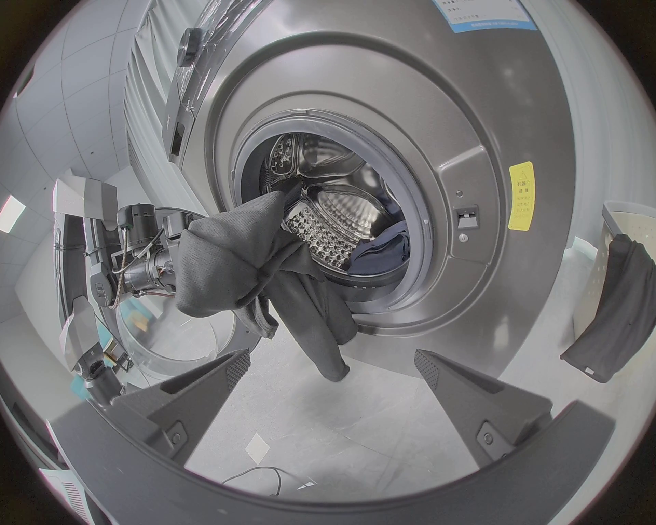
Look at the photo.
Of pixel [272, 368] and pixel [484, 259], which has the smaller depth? pixel [484, 259]
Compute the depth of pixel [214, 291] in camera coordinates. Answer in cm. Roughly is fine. 15 centimeters
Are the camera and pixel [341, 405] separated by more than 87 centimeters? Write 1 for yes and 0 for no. 0
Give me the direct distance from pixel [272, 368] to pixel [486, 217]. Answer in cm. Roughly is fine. 73 centimeters
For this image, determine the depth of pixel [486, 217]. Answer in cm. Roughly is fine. 12 centimeters
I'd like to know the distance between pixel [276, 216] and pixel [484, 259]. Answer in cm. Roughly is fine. 23 centimeters
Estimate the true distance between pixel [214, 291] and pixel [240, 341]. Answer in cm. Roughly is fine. 34 centimeters
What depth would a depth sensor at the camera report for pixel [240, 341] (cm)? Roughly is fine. 41 centimeters
